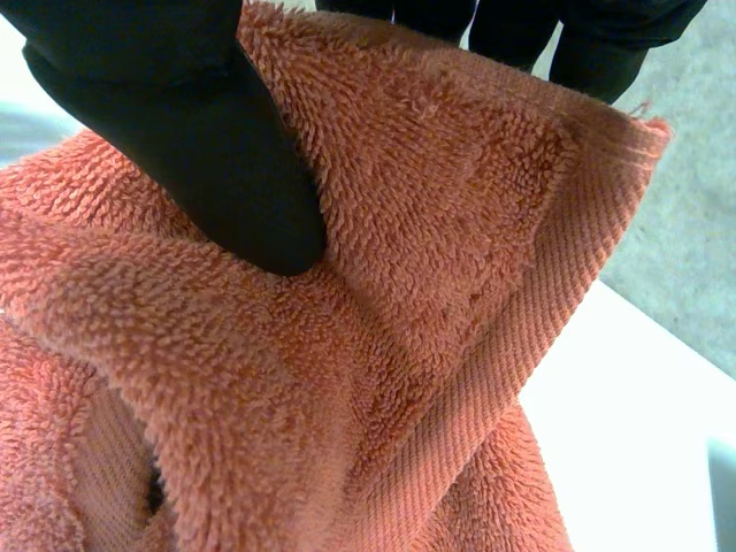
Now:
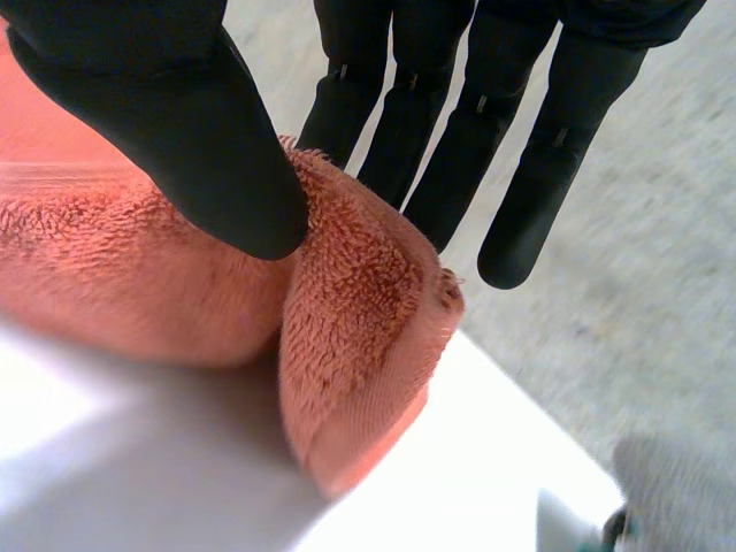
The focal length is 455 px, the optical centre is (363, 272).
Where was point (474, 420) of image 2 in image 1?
[635, 378]
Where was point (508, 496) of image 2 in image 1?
[678, 447]
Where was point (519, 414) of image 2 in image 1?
[679, 365]
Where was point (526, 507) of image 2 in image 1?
[696, 457]
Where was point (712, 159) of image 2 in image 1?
out of view
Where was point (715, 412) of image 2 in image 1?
out of view
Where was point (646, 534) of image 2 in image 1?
out of view
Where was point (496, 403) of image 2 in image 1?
[654, 357]
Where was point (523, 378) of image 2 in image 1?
[680, 326]
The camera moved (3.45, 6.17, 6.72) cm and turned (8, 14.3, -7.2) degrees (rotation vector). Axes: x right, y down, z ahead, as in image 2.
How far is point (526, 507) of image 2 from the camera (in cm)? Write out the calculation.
In image 1: (696, 457)
Lens distortion: small
Corrected for the turn = (696, 457) rotated by (-8, -14.3, 7.2) degrees = (536, 537)
Disparity in y = 537 - 507 = 30 px
Pixels from centre = 537 - 272 = 265 px
Depth = (focal length * move down - pixels from centre * move ahead) / disparity = (455 * 6.17 - 265 * 6.72) / 30 = (2807.35 - 1780.8) / 30 = 1026.55 / 30 = 34.2 cm
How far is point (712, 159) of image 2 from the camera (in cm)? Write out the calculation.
In image 1: out of view, so can't triangulate
Depth ≈ 48.5 cm
